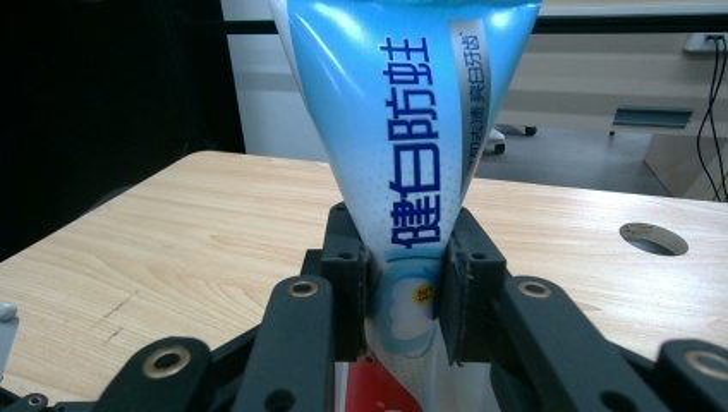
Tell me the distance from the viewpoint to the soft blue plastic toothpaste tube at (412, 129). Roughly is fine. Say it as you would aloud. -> Seven centimetres
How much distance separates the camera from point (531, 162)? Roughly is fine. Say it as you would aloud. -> One hundred eighty-six centimetres
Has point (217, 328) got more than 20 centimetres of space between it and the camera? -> Yes
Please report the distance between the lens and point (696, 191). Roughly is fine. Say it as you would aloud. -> One hundred thirty-seven centimetres
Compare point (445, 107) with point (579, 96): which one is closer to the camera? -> Point (445, 107)
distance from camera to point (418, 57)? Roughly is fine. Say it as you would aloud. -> Seven centimetres
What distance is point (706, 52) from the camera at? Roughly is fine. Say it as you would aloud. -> One hundred twelve centimetres
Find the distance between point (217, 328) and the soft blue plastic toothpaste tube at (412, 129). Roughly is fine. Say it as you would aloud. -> Twenty-four centimetres
